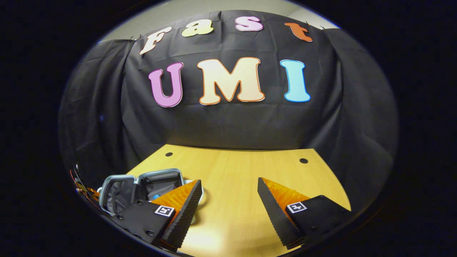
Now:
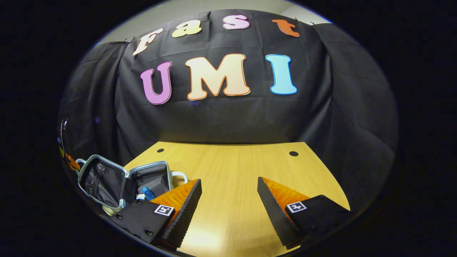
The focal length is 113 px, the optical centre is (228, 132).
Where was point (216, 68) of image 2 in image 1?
[230, 72]
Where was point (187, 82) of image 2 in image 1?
[200, 85]
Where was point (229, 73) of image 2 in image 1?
[243, 77]
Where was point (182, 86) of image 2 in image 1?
[193, 89]
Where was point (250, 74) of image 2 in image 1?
[264, 79]
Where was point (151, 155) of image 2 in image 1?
[159, 159]
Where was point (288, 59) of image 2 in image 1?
[302, 65]
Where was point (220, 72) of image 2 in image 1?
[234, 76]
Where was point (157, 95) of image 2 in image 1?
[166, 98]
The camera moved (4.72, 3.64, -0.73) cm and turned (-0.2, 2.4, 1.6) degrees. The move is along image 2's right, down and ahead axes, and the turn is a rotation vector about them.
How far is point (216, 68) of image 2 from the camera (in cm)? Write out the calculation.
Match in image 1: (230, 72)
Lens distortion: too large to triangulate
Depth by eye ≈ 56.5 cm
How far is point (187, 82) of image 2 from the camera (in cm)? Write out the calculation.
Match in image 1: (200, 85)
Lens distortion: too large to triangulate
Depth by eye ≈ 59.4 cm
